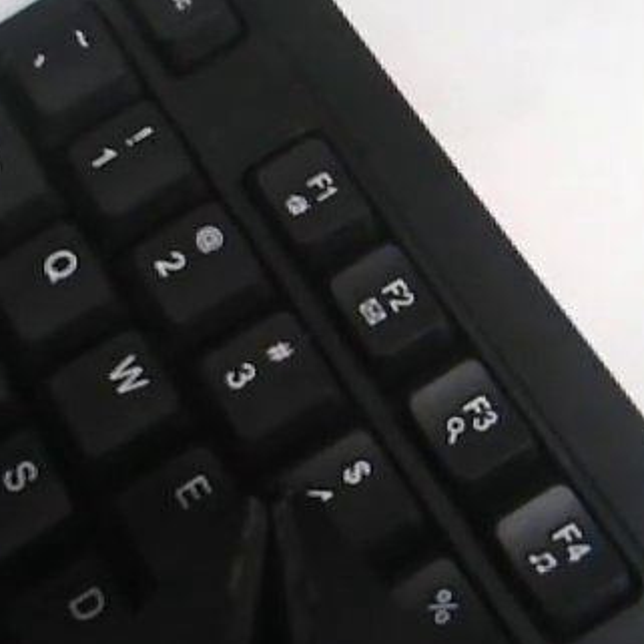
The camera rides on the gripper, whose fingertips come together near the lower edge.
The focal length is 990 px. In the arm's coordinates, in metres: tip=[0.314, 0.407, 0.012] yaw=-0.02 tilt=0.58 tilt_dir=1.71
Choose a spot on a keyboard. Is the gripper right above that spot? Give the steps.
Keyboard: at (147, 263)
Where the gripper would land: (270, 620)
Gap right in the picture ~ -0.017 m
Gap up in the picture ~ 0.048 m
Picture right, in the arm's axes = (cos(yaw), sin(yaw)) = (cos(-0.02), sin(-0.02)) = (1.000, -0.020)
Picture up, in the arm's axes = (-sin(yaw), cos(yaw)) = (0.020, 1.000)
Move = gap right * picture right + gap up * picture up = -0.017 * (1.000, -0.020) + 0.048 * (0.020, 1.000) = (-0.016, 0.048) m
Target = tip + move = (0.314, 0.407) + (-0.016, 0.048) = (0.298, 0.455) m
Length of the move = sqrt((-0.016)**2 + 0.048**2) = 0.051 m
Lined up (within 0.02 m)? 0.051 >= 0.02, so no
